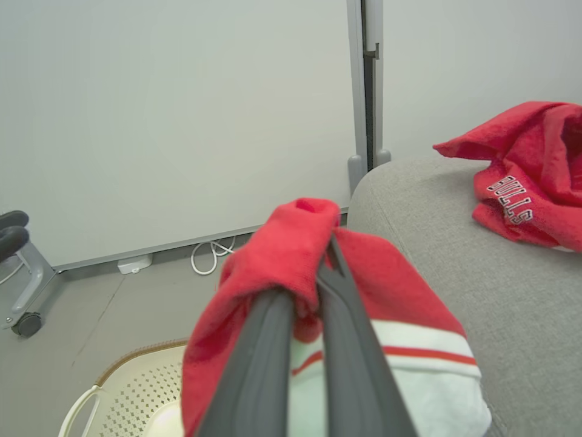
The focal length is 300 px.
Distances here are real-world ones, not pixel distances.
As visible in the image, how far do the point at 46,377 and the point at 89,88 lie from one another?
652 millimetres

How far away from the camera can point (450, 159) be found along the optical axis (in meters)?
0.44

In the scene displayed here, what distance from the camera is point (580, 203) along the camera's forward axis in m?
0.23

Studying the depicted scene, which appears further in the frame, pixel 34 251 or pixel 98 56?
pixel 34 251

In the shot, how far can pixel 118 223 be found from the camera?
842 millimetres

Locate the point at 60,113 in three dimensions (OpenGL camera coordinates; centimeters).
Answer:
(-51.3, 23.3, -67.3)

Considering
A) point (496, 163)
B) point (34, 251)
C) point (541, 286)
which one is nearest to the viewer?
point (541, 286)

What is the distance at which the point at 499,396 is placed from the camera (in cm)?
19.0

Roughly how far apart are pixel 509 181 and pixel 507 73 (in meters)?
0.61

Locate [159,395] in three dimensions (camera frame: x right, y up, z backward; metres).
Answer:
(-0.239, -0.322, -0.548)

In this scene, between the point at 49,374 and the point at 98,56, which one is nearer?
the point at 98,56

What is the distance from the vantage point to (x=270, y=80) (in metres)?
0.67

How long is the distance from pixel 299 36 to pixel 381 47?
184 millimetres

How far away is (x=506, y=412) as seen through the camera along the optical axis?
18.3cm

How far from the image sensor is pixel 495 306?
0.23 m

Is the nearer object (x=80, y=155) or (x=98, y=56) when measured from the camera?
(x=98, y=56)

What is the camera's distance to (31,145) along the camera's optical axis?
70.7 cm

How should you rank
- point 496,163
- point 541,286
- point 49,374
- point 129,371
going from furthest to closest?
point 49,374 > point 129,371 > point 496,163 > point 541,286

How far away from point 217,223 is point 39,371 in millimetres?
533

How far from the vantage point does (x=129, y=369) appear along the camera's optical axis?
0.50 meters

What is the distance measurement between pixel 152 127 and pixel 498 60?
839 millimetres

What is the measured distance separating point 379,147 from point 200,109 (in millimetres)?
457

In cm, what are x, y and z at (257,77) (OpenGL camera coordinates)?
(-7.6, 31.4, -66.4)
